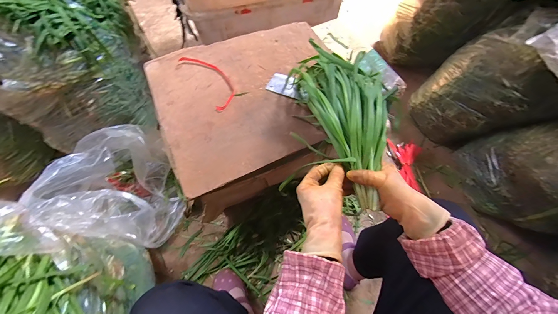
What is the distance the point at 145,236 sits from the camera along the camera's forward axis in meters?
0.819

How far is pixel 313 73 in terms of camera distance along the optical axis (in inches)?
20.57

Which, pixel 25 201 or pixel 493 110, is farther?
pixel 493 110

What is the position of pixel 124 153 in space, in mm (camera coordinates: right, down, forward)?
(-519, -12, 836)

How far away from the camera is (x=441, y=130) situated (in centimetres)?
96.1

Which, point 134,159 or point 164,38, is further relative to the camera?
point 164,38

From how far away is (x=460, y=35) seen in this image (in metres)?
0.911

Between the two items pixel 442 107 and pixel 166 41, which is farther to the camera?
pixel 166 41

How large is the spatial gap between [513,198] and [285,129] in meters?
0.730

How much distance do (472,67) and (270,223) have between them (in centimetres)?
82.9

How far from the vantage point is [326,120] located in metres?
0.444

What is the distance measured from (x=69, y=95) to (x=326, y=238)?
0.754 metres

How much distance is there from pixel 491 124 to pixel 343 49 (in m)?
0.541

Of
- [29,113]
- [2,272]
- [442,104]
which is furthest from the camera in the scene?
[442,104]

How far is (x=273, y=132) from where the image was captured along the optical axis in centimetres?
61.6

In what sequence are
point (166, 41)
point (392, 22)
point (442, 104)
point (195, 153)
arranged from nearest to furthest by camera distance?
1. point (195, 153)
2. point (442, 104)
3. point (392, 22)
4. point (166, 41)

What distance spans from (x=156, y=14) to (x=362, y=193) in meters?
1.545

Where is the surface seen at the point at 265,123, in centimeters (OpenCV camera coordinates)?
(-3.5, -8.4, 62.9)

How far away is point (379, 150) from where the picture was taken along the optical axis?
426 mm

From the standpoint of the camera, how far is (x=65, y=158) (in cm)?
72.7

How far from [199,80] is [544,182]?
3.061 ft

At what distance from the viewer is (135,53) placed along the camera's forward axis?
2.727 ft

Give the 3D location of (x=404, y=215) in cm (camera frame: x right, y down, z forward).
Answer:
(20.6, 9.7, 40.9)
